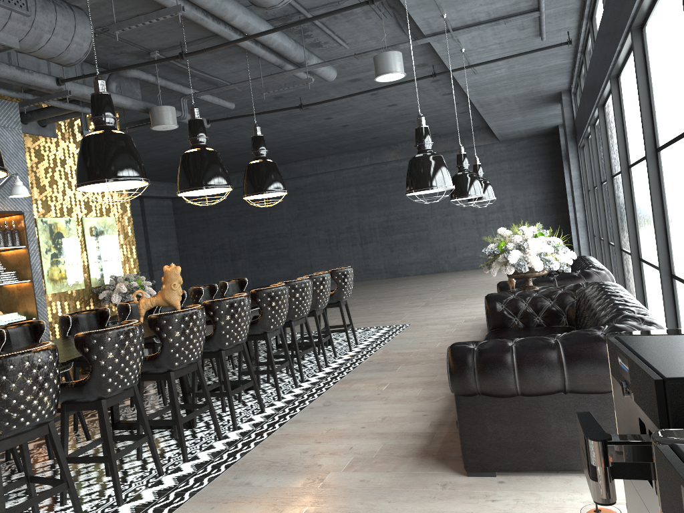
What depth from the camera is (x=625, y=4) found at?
4.04 metres

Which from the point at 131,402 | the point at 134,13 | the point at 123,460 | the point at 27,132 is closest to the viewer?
the point at 123,460

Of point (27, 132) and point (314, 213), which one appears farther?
point (314, 213)

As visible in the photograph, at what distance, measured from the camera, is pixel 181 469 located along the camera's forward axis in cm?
415

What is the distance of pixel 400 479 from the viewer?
3.51 meters

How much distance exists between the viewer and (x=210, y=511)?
11.2ft

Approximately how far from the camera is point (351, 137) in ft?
55.3

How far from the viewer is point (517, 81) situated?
33.9 feet

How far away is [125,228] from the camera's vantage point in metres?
9.95

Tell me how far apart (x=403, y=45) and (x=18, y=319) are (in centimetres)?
594

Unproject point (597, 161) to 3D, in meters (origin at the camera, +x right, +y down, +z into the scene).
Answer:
(3.68, -1.28, 8.54)

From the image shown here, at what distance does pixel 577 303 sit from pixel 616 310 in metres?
1.52

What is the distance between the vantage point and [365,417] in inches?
190

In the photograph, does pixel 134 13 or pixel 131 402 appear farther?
pixel 134 13

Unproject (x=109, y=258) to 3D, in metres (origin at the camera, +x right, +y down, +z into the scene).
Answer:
(-3.71, 0.12, 9.47)

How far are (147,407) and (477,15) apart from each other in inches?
222

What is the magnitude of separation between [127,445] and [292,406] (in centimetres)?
142

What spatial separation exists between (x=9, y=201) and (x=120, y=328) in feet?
16.1

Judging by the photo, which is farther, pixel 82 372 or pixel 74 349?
pixel 82 372

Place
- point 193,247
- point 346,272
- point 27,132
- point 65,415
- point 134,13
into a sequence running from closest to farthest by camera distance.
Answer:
point 65,415 → point 134,13 → point 346,272 → point 27,132 → point 193,247

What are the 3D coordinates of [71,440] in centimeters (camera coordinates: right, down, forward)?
(-239, 168, 523)

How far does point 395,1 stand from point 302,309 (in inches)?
159

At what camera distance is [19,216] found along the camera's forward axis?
7676 millimetres
